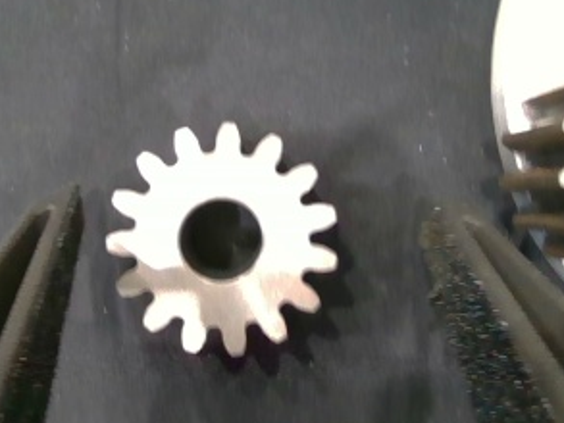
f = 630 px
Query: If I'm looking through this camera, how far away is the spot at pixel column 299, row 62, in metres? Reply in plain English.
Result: From the viewpoint of this photo, the spot at pixel column 299, row 62 is 0.137 m away.
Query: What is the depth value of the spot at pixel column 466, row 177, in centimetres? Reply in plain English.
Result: Relative to the camera, the spot at pixel column 466, row 177 sits at a depth of 14.1 cm.
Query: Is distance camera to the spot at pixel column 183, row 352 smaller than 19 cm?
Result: yes
